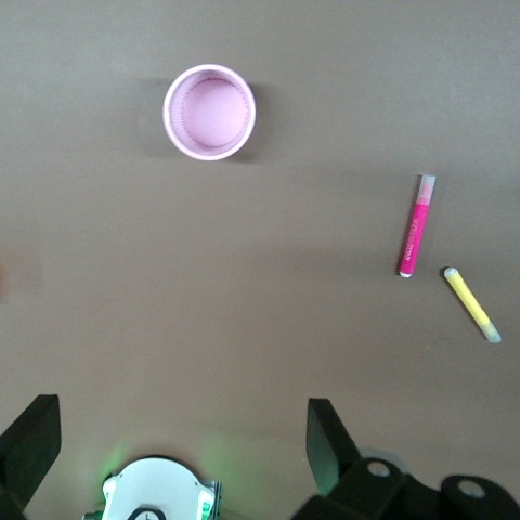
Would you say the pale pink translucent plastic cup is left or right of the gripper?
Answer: right
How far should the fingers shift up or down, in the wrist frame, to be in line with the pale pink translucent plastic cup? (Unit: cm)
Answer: up 22.3 cm
